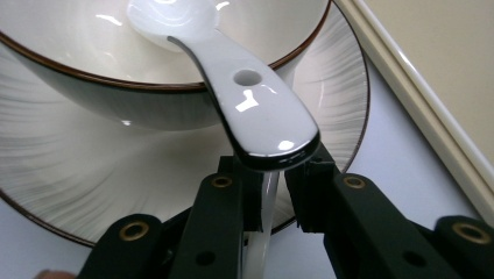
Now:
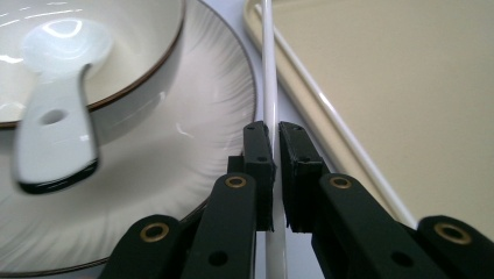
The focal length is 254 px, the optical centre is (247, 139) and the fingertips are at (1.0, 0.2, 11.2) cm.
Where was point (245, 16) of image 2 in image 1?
out of view
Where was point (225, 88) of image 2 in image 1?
[324, 66]
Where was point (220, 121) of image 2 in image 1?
[319, 102]
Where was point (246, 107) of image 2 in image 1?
[355, 87]
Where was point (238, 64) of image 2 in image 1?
[342, 38]
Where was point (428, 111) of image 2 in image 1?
out of view
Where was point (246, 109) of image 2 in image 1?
[355, 89]
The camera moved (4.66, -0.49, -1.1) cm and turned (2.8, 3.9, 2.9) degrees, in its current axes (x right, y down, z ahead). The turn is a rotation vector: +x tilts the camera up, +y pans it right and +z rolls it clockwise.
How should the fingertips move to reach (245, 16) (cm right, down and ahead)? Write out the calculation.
Same point in image 1: out of view, so can't triangulate
Depth ≈ 19.8 cm
Right of the camera = (x − centre x) × depth ÷ focal length = (245 − 247) × 19.8 ÷ 254 = -0.2 cm
Down from the camera = (y − centre y) × depth ÷ focal length = (16 − 139) × 19.8 ÷ 254 = -9.6 cm
From the fingertips = (right, down, depth) − fingertips = (-0.2, -9.6, 19.8) − (1.0, 0.2, 11.2) = (-1.2, -9.8, 8.6) cm
Would closing now pinch that exact spot? no
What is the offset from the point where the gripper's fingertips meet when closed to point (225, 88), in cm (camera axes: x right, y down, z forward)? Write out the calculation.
Same point in image 1: (324, 66)
Lens distortion: small
With the camera's turn undone = (324, 66) rotated by (-2.8, -3.9, -2.9) degrees = (301, 77)
Shift in x = 301 − 225 = 76 px
Pixels from centre = 301 − 247 = 54 px
Depth = (focal length × move right − pixels from centre × move ahead) ÷ shift = (254 × 4.66 − 54 × (-1.1)) ÷ 76 = (1183.64 − (-59.4)) ÷ 76 = 1243.04 ÷ 76 = 16.4 cm
Right of the camera = (x − centre x) × depth ÷ focal length = (225 − 247) × 16.4 ÷ 254 = -1.4 cm
Down from the camera = (y − centre y) × depth ÷ focal length = (88 − 139) × 16.4 ÷ 254 = -3.3 cm
From the fingertips = (right, down, depth) − fingertips = (-1.4, -3.3, 16.4) − (1.0, 0.2, 11.2) = (-2.4, -3.5, 5.2) cm
Would closing now pinch that exact spot? no
